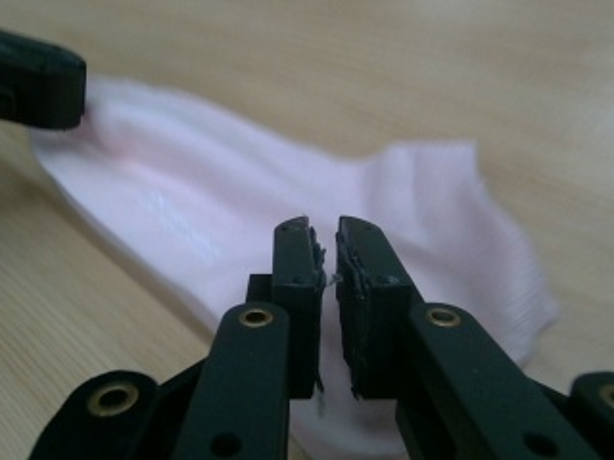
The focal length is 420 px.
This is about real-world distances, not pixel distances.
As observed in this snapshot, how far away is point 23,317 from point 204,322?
0.075m

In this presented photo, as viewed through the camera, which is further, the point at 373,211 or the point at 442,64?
the point at 442,64

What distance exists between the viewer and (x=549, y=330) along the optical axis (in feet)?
0.353

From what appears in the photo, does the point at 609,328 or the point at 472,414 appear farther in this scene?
the point at 609,328

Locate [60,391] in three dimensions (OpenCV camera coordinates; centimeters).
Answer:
(-7.8, 5.1, 12.7)

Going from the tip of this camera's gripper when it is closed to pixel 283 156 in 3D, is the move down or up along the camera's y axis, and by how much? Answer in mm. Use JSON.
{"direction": "up", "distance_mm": 35}

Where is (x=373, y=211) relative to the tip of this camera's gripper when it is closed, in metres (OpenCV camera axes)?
(0.015, -0.012, 0.014)

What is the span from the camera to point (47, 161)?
171mm

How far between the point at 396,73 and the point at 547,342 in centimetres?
12.5

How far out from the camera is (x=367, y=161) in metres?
0.155

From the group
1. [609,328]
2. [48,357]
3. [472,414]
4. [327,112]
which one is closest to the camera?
[472,414]

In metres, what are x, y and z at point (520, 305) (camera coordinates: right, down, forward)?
(0.049, 0.017, 0.097)

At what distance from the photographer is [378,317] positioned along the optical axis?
7.4 cm

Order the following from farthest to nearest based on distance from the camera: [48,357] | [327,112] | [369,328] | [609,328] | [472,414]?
[327,112]
[48,357]
[609,328]
[369,328]
[472,414]

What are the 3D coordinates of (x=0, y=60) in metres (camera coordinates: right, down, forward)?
(-0.098, -0.055, 0.129)

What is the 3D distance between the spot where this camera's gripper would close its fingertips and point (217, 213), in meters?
0.049

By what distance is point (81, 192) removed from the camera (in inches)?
6.40

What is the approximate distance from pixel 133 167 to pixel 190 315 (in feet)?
0.231

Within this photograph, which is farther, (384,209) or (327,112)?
(327,112)

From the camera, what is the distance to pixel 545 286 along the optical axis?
0.375 ft

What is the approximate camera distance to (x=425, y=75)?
17.9 centimetres

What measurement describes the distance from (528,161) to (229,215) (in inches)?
4.15

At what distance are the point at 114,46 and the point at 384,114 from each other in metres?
0.168

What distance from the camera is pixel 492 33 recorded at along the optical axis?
18.7 cm

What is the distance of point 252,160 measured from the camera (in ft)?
0.513

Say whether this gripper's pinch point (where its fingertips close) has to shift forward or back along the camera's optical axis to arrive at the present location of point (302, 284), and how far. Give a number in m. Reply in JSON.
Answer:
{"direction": "back", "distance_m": 0.037}

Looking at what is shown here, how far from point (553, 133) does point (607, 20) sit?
0.071 meters
